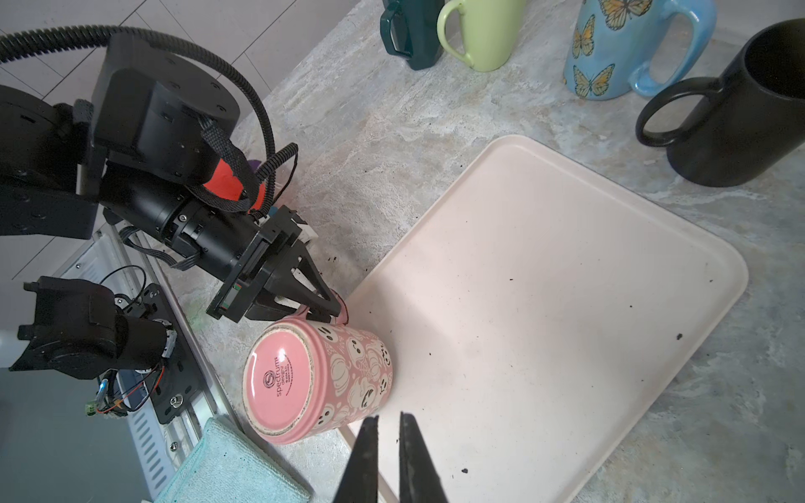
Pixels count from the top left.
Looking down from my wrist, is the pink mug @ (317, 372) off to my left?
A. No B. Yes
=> B
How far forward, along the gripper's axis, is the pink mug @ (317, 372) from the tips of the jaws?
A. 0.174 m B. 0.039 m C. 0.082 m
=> C
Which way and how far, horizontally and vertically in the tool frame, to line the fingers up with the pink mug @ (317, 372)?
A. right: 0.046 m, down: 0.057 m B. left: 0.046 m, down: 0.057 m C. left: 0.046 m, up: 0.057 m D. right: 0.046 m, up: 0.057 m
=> B
